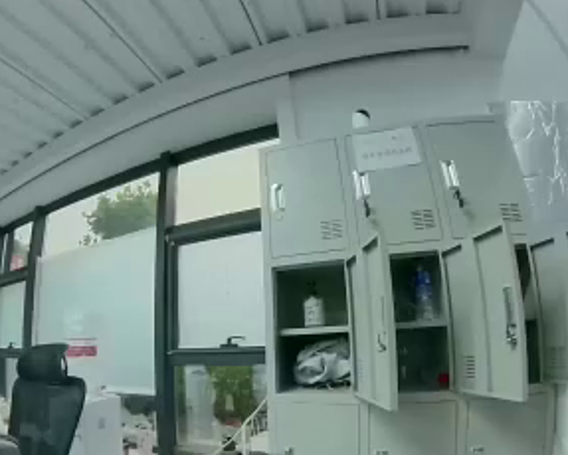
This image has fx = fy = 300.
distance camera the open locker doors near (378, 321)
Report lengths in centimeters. 69.6
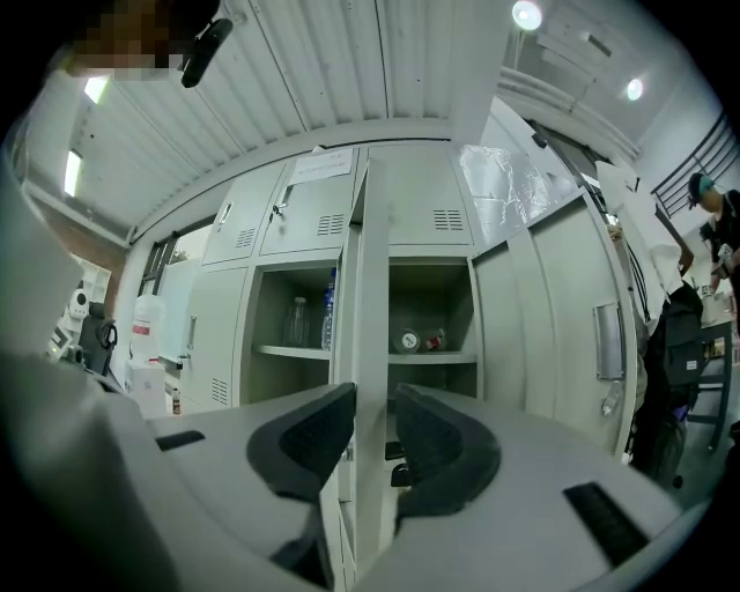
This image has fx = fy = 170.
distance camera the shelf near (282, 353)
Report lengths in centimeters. 40.0
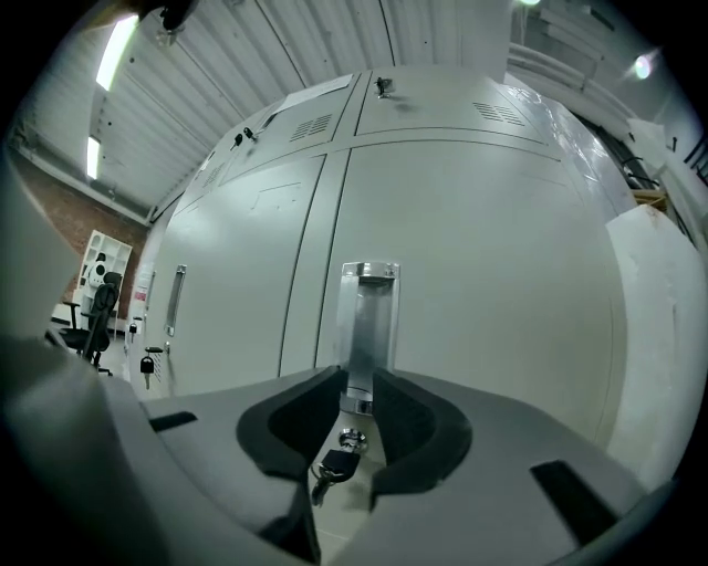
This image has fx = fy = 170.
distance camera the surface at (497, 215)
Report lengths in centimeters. 10.3
